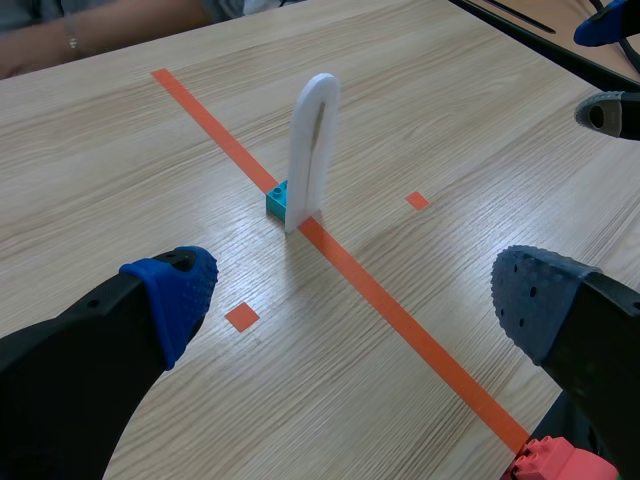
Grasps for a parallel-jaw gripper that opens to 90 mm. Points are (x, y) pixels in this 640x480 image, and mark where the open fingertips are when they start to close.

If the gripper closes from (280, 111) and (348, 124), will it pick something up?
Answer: Yes

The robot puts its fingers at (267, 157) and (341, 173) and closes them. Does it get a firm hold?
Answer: No

